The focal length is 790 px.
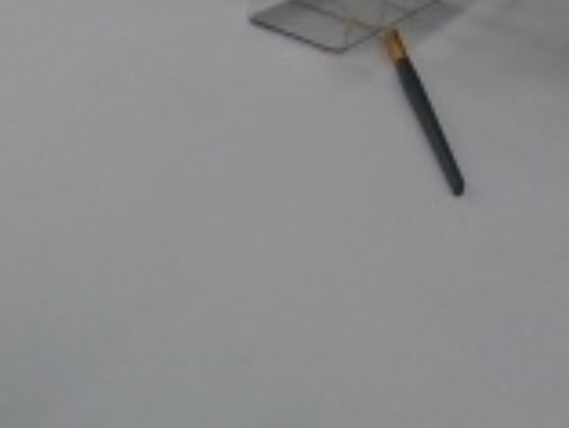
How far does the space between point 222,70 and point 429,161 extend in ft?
0.356

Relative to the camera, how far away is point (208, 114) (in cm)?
33.8

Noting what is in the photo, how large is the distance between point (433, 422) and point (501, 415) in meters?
0.021

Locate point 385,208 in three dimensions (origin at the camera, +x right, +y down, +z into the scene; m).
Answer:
(0.037, -0.001, 0.297)

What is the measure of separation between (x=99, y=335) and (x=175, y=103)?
147 mm

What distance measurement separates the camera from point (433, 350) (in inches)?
9.29

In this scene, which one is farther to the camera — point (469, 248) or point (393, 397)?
point (469, 248)

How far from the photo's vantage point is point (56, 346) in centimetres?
21.5

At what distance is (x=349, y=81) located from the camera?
383 millimetres

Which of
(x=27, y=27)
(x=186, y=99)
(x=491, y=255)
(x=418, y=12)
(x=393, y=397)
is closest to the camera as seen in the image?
(x=393, y=397)

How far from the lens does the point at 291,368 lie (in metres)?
0.221

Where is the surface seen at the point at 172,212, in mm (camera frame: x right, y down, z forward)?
(-40, 0, 275)

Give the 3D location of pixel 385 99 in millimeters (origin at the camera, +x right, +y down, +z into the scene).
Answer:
(46, -51, 371)

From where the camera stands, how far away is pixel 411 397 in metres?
0.219

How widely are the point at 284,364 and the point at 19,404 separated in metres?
0.073

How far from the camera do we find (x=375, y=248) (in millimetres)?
275

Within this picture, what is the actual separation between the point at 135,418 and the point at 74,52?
0.221 meters

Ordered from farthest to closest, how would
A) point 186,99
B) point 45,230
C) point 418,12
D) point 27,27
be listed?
1. point 418,12
2. point 27,27
3. point 186,99
4. point 45,230

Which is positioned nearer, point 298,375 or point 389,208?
point 298,375

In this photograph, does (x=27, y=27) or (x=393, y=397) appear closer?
(x=393, y=397)

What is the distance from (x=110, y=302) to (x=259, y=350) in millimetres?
47

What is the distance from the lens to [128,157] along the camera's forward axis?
30.1 cm

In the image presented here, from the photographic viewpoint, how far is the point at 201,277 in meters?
0.249
